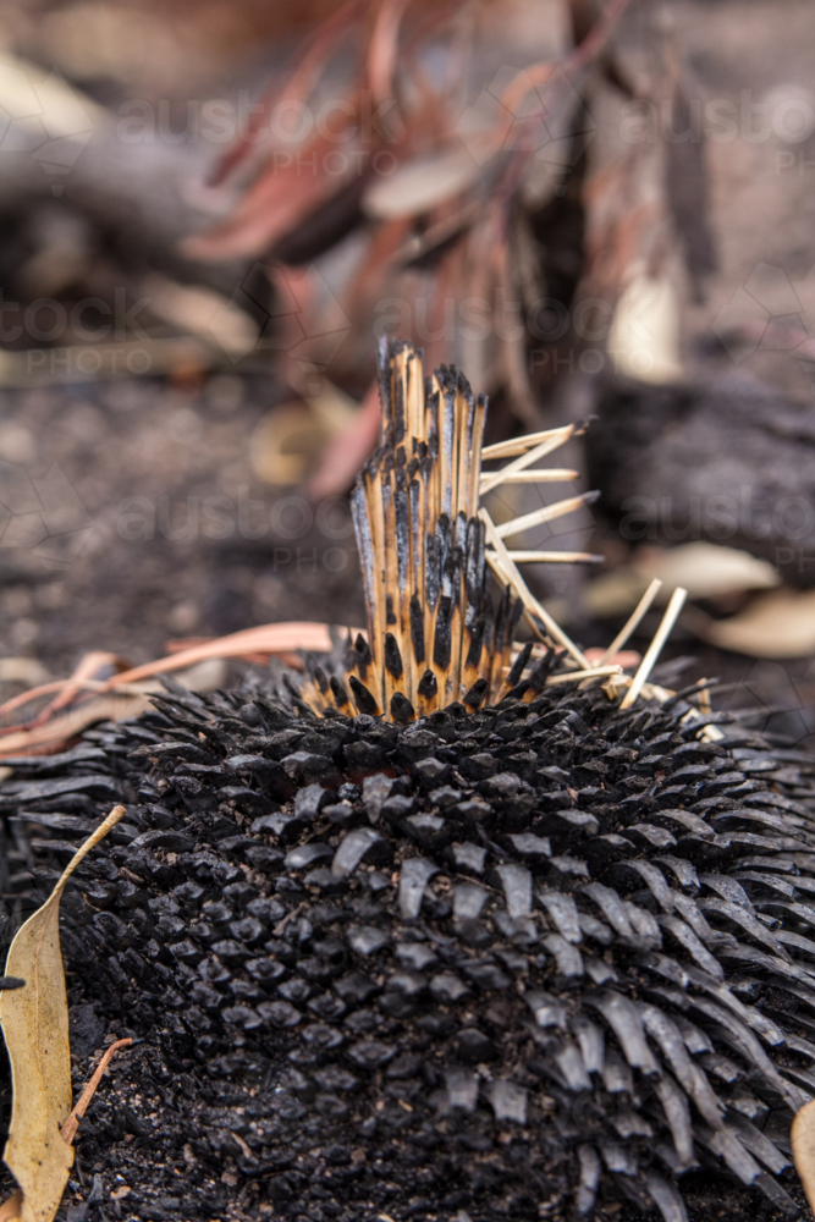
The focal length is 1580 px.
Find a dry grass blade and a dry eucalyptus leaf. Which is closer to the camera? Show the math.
Dry grass blade: at (524, 592), depth ≈ 55.7 cm
Dry eucalyptus leaf: at (422, 183), depth ≈ 83.4 cm
Comparison: 55.7 < 83.4
Answer: dry grass blade
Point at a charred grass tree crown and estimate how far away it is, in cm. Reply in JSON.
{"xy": [435, 559], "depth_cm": 51.6}
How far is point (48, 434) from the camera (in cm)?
104.0
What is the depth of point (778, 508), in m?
0.816
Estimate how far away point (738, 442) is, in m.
0.850
